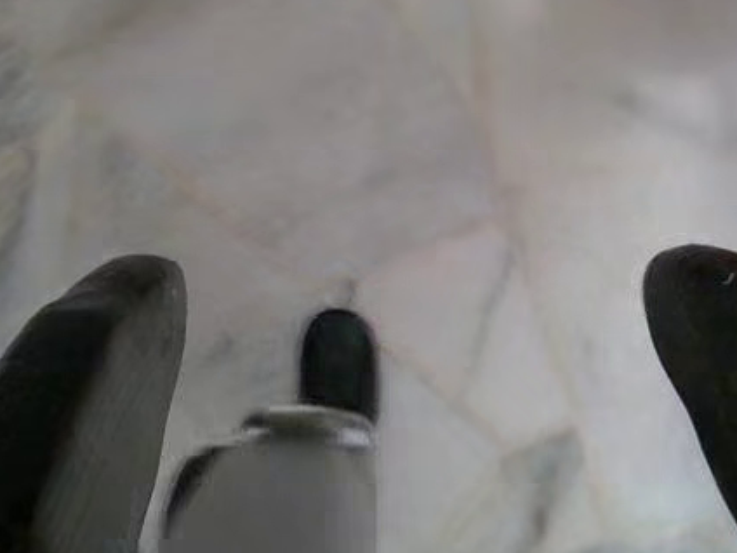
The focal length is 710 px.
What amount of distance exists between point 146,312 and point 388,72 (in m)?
0.60

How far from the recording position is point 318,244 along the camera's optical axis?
64.0cm

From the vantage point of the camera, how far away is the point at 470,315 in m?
0.64

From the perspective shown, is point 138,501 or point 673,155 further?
point 673,155

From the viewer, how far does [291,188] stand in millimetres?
641

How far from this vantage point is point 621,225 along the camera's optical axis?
0.65 m

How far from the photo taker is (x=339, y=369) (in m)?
0.62

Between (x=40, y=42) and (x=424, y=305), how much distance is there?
0.46 metres

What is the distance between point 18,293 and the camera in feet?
2.10

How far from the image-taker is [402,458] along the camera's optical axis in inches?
24.96

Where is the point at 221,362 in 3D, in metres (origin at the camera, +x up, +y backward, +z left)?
(-0.078, -0.637, 0.135)

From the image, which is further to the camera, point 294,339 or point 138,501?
point 294,339

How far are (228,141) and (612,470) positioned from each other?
0.45 metres

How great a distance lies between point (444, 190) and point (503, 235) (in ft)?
0.22

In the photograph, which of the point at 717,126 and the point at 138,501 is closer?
the point at 138,501

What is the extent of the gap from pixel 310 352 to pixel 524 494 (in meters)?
0.22

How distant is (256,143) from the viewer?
0.64 m

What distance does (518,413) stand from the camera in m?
0.63

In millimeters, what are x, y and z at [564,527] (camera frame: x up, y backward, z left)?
(-215, -631, -167)

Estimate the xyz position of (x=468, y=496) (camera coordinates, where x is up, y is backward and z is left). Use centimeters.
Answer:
(-19.1, -63.3, -8.6)

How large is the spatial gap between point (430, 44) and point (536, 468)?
1.294ft
